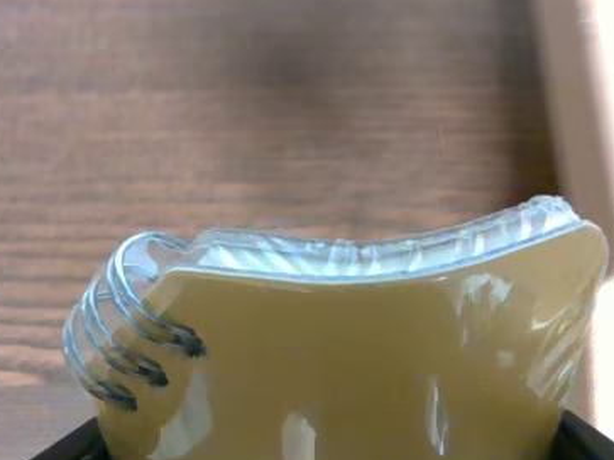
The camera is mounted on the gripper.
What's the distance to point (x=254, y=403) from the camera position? About 7.6 centimeters.
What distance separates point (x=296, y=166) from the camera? About 27.6 centimeters.
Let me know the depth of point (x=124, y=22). About 28.3 centimeters.
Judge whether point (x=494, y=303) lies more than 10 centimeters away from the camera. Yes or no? No.
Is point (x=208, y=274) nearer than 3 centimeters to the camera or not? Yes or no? No.
